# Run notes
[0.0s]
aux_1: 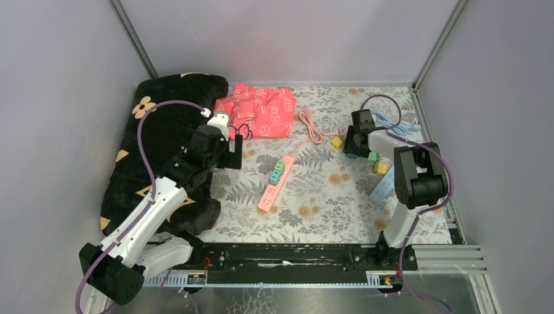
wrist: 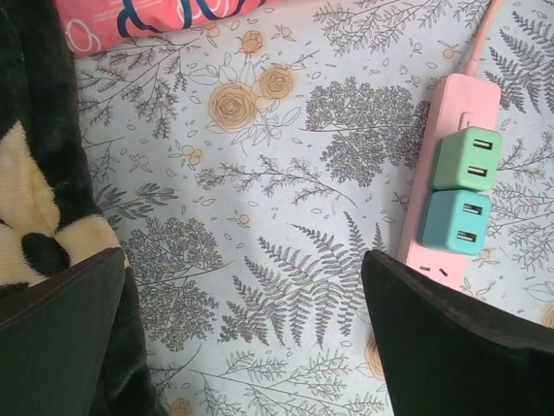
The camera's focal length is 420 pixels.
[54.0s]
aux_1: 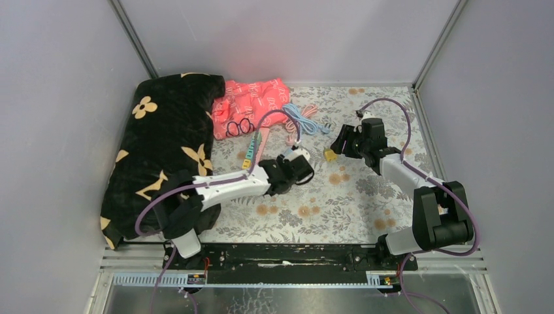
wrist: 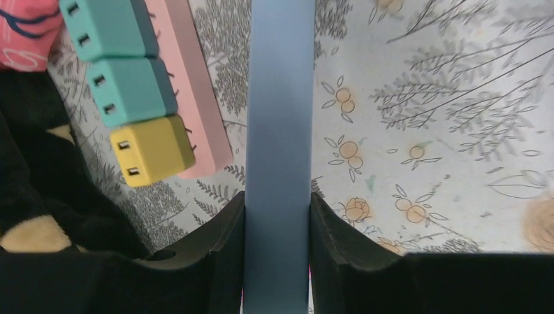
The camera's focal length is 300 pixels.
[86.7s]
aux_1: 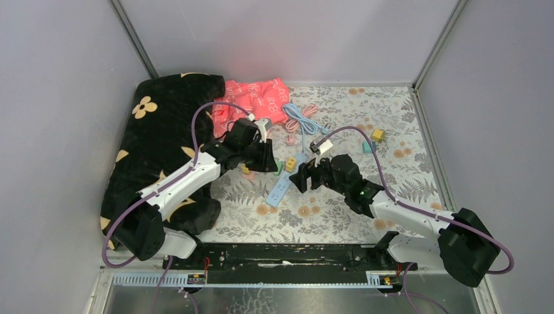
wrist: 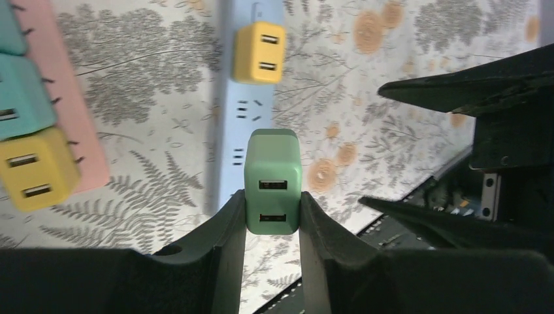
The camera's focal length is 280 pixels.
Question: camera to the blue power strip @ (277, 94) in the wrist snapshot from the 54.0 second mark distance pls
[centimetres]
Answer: 12.2

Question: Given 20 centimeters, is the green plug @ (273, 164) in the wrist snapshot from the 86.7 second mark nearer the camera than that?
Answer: yes

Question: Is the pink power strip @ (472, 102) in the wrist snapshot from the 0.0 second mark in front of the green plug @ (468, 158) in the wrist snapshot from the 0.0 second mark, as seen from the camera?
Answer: no

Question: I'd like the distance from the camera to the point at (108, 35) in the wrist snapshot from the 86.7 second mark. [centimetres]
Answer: 21.1

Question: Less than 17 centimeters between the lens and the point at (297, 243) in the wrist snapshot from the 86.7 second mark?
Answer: no

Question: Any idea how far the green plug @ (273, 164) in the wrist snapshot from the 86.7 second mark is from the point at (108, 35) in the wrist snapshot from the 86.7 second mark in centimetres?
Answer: 18.3

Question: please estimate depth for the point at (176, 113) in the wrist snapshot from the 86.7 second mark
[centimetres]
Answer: 24.5

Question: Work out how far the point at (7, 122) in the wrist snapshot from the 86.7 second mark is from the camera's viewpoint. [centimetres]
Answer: 14.1

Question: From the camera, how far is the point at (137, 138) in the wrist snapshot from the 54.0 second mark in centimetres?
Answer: 19.1

